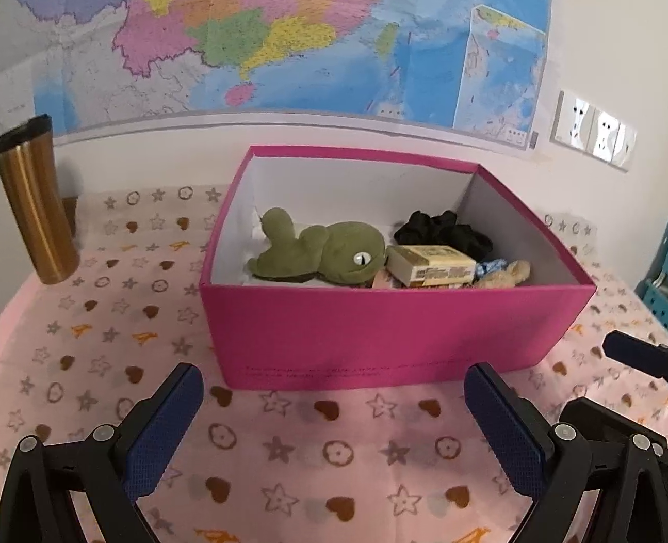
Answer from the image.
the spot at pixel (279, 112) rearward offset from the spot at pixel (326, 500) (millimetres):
188
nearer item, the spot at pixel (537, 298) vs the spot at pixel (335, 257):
spot at pixel (537, 298)
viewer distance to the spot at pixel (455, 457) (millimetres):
188
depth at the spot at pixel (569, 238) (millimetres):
448
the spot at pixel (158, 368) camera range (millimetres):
223
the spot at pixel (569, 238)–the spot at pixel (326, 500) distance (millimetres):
550
